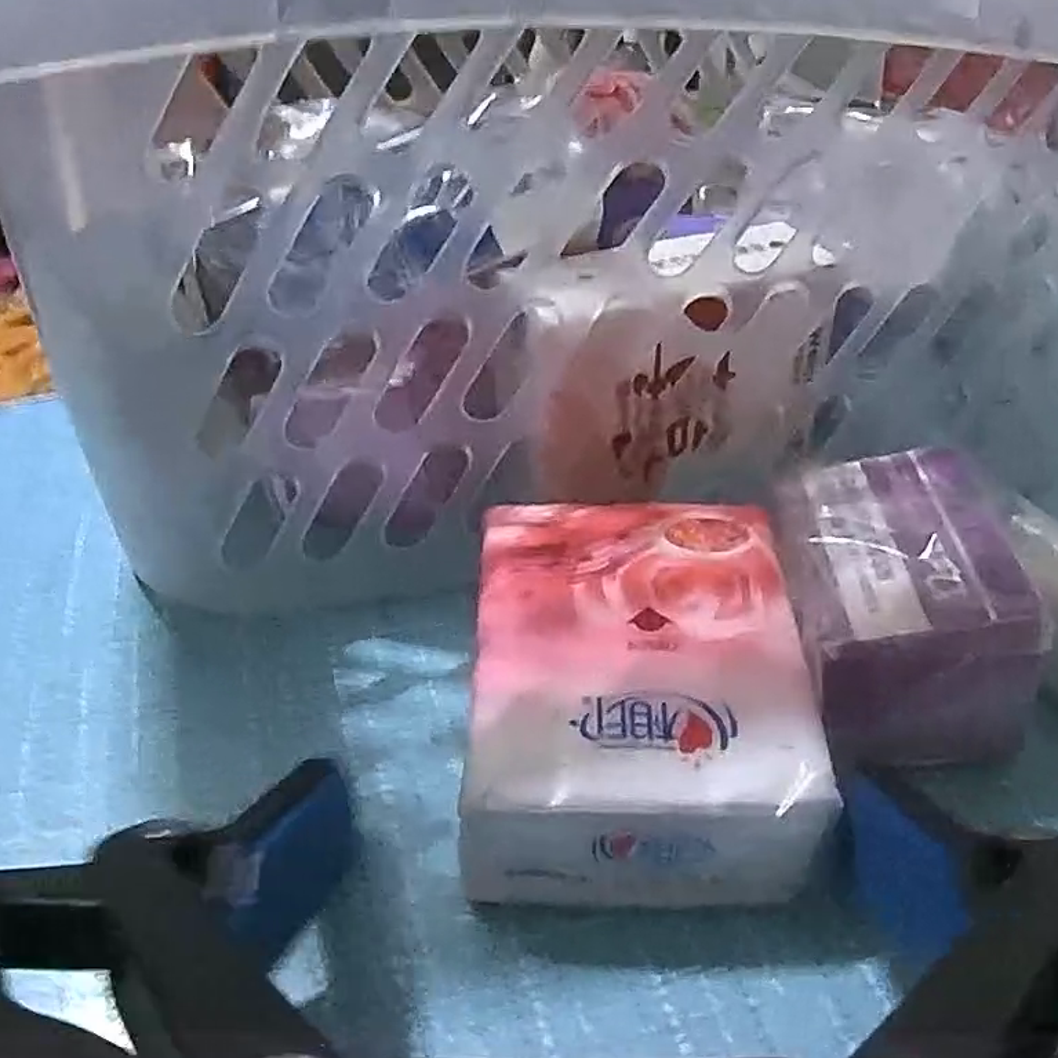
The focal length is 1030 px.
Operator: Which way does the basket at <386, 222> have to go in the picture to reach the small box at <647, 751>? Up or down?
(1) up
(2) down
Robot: (2) down
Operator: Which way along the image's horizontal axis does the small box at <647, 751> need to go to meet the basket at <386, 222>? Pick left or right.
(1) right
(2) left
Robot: (2) left
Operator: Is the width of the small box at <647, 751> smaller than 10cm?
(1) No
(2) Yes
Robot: (2) Yes
